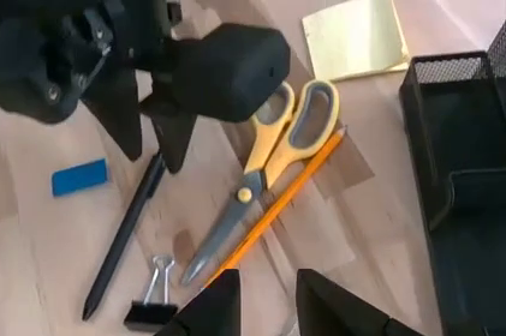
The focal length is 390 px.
1. In 'from the camera, the orange-handled scissors is on the ___ of the blue block at (83, 175)', which option is correct, right or left?
Right.
2. If this image were rotated 180 degrees, which side of the gripper would the blue block at (83, 175) be on, left or right?
Right.
